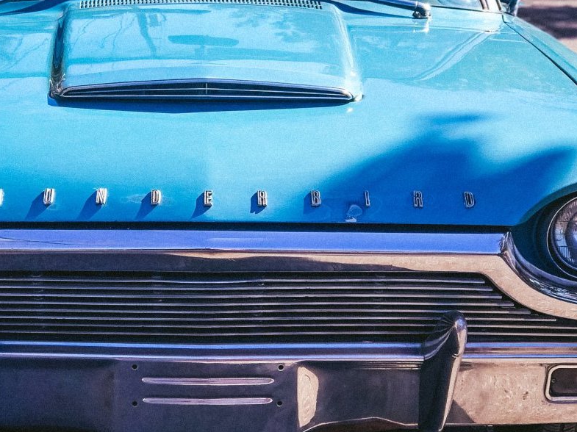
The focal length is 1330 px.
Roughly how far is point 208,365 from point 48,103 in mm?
702

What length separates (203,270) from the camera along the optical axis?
2.54 metres

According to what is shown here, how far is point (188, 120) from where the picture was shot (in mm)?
2758

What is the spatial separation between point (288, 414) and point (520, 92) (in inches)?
36.8

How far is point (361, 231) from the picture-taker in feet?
8.49

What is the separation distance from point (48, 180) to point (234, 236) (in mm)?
383

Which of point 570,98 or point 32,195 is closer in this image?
point 32,195

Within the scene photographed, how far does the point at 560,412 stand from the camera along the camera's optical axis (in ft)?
9.19

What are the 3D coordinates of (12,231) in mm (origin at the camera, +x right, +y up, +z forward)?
(-528, -30, 2514)

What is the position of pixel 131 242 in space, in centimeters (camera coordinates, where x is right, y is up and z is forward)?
(-30, -5, 250)

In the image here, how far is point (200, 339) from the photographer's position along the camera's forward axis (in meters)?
2.61

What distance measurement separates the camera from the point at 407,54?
3.26m

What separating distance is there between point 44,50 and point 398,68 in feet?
2.80

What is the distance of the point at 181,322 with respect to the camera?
2591 mm

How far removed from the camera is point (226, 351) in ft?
8.47

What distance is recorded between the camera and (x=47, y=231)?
2521mm

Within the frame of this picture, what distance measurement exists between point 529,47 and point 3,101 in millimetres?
1390

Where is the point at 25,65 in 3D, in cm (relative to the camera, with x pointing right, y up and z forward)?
(-62, 35, 308)

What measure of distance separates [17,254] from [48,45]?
88 centimetres
